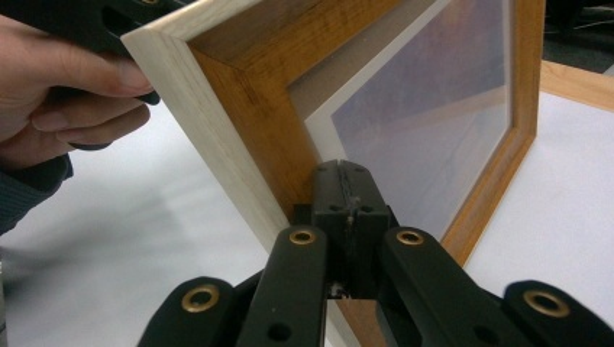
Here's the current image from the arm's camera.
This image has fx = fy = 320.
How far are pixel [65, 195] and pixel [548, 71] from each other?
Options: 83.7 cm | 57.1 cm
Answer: 57.1 cm
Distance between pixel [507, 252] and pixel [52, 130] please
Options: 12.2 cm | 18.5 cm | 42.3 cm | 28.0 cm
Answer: 28.0 cm
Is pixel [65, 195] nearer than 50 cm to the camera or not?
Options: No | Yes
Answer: Yes
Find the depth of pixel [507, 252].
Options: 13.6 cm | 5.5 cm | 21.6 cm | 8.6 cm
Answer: 21.6 cm
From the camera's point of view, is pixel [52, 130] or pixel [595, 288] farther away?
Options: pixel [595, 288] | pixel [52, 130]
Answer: pixel [595, 288]
